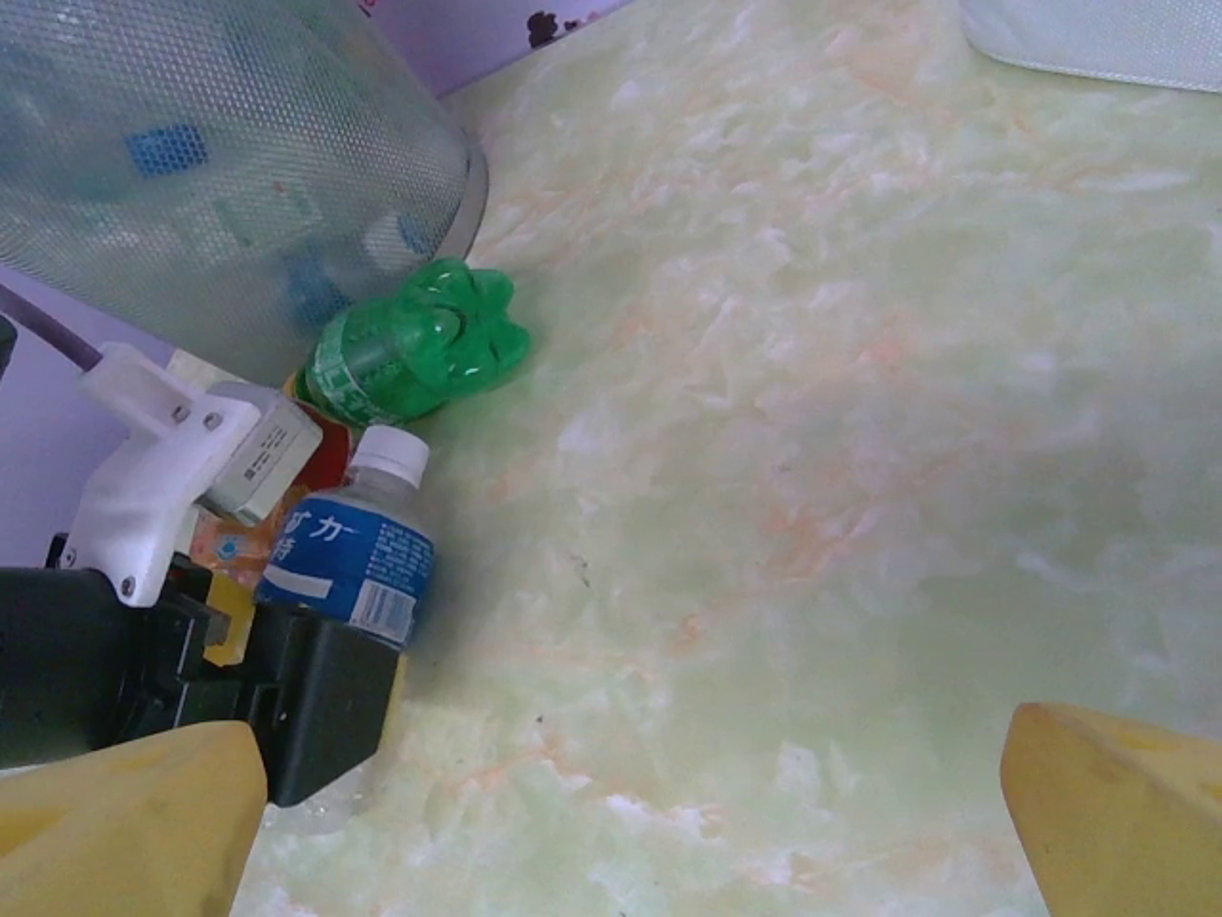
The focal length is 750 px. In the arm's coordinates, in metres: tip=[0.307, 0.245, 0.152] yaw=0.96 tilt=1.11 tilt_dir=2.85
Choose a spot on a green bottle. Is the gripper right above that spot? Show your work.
Green bottle: at (411, 344)
Going straight down, the gripper lands at: (922, 841)
Gap right in the picture: about -0.155 m
Gap up in the picture: about 0.202 m
Picture right, in the arm's axes = (cos(yaw), sin(yaw)) = (cos(0.96), sin(0.96)) = (0.574, 0.819)
Picture up, in the arm's axes = (-sin(yaw), cos(yaw)) = (-0.819, 0.574)
Move = gap right * picture right + gap up * picture up = -0.155 * (0.574, 0.819) + 0.202 * (-0.819, 0.574) = (-0.254, -0.011) m
Goal = tip + move = (0.307, 0.245) + (-0.254, -0.011) = (0.053, 0.234) m
Length of the move = sqrt((-0.254)^2 + (-0.011)^2) = 0.254 m
Lined up (within 0.02 m)? 0.254 >= 0.02, so no
